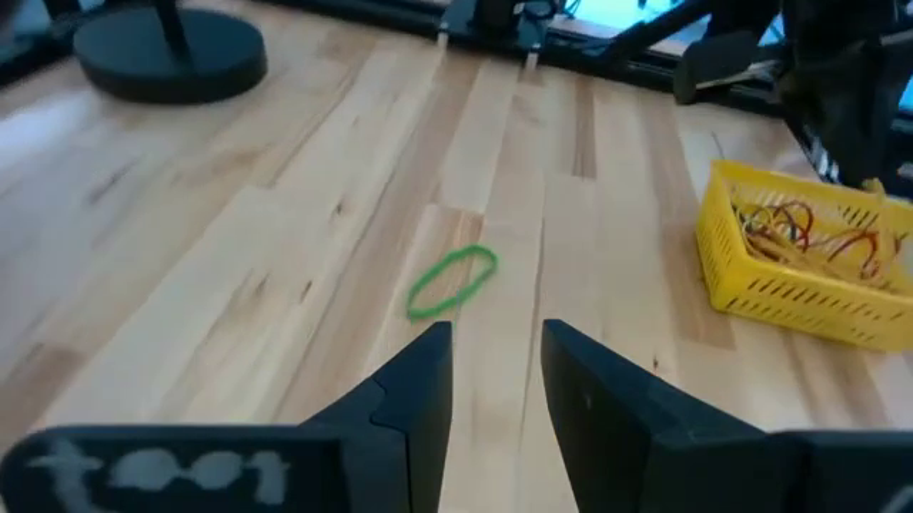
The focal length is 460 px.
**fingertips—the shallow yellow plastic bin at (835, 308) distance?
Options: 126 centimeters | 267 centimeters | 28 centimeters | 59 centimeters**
28 centimeters

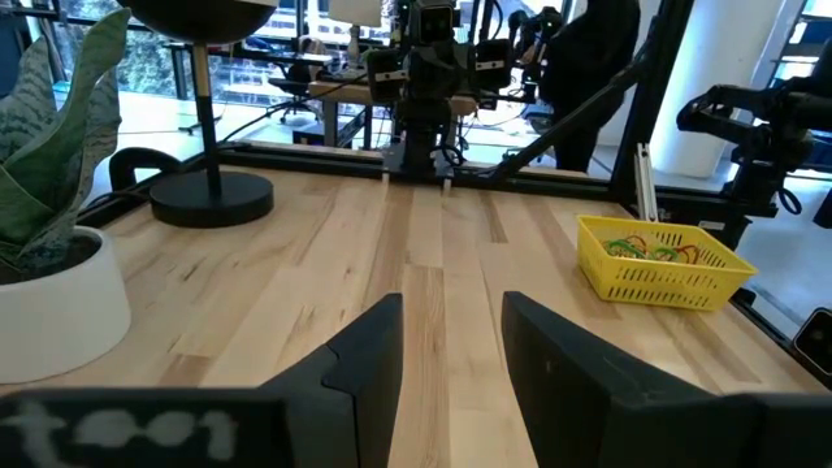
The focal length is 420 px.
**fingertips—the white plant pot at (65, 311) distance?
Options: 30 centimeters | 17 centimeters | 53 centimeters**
30 centimeters

